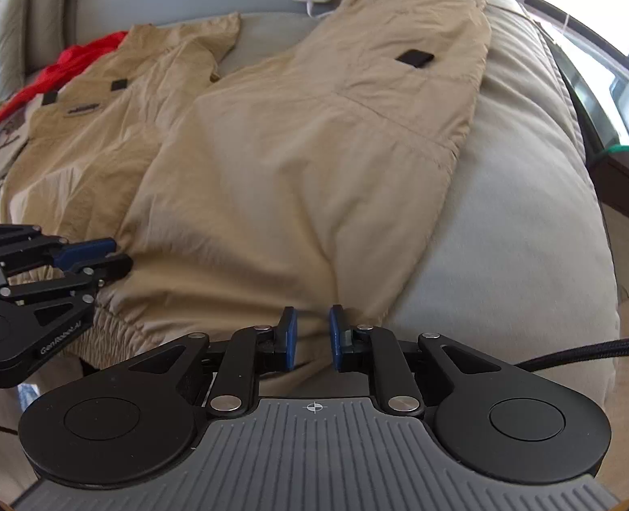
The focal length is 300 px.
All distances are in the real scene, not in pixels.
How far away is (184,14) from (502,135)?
72.9 centimetres

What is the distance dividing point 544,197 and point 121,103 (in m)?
0.475

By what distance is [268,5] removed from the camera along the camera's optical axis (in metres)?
0.467

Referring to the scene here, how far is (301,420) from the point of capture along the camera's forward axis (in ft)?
0.181

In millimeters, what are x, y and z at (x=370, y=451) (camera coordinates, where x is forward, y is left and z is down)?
(45, -10, 35)

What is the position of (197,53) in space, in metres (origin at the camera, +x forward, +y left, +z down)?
(0.333, 0.167, -0.286)

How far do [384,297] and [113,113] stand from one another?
39.7 cm

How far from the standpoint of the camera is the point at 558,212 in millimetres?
156

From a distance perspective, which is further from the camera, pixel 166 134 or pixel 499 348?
pixel 166 134

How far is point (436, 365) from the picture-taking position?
2.95 inches

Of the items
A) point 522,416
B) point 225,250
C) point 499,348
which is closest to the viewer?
point 522,416

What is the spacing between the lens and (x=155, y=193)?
199 millimetres

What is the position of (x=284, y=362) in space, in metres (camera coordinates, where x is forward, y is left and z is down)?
(0.091, 0.010, 0.034)

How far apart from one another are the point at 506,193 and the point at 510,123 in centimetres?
8.4

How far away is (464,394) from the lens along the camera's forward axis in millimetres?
59

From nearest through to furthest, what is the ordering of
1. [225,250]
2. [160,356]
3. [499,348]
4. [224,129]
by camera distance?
[160,356], [499,348], [225,250], [224,129]

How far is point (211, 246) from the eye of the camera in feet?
0.602

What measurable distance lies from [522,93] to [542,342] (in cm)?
24.7

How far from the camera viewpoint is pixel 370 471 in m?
0.041

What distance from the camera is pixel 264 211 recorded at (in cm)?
18.8

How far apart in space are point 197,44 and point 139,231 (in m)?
0.324

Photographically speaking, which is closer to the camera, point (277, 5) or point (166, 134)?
point (166, 134)

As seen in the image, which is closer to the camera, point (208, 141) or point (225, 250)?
point (225, 250)
